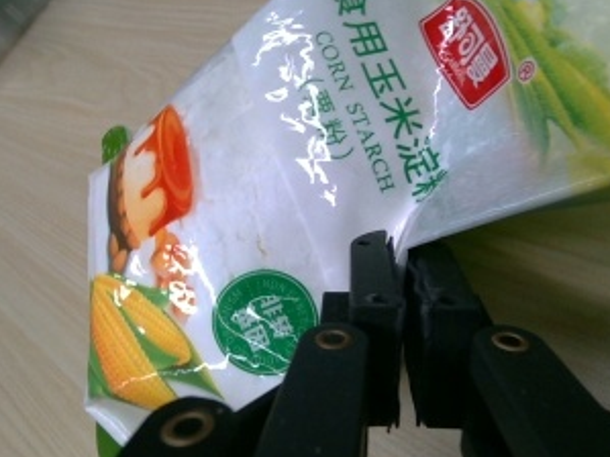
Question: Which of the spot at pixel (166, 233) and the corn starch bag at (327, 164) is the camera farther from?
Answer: spot at pixel (166, 233)

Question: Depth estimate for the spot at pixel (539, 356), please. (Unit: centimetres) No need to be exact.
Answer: 6

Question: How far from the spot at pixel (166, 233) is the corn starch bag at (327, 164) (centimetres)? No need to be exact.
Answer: 6

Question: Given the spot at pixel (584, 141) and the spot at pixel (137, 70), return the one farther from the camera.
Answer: spot at pixel (137, 70)

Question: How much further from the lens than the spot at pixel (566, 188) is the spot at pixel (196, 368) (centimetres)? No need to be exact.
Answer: 5

